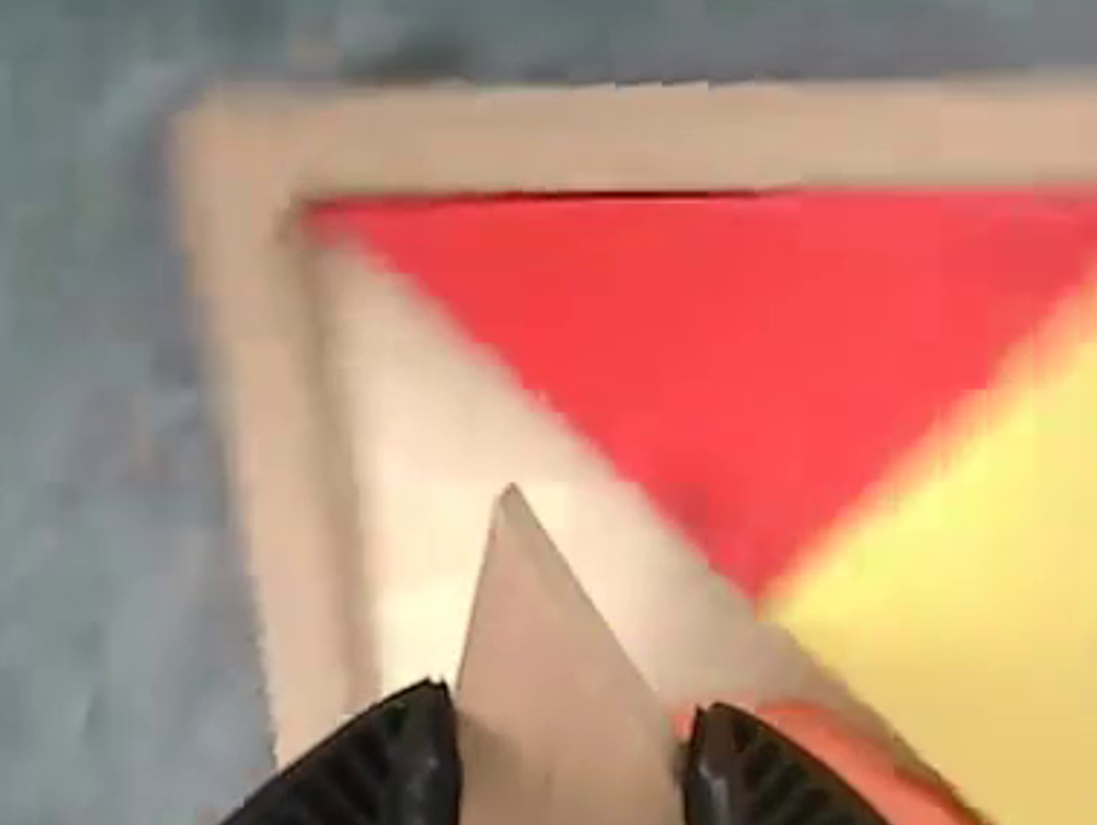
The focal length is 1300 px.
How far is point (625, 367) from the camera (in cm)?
14.8
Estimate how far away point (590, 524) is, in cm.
16.1
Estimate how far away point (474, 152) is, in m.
0.14
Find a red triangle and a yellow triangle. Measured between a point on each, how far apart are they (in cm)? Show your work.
Red triangle: at (747, 347), depth ≈ 14.7 cm
Yellow triangle: at (985, 599), depth ≈ 16.2 cm
Offset across the image ≈ 4.2 cm
Depth offset = 16.2 − 14.7 = 1.5 cm
Straight-line distance = √(offset across the image² + depth offset²) = √(4.2² + 1.5²) = 4.5 cm
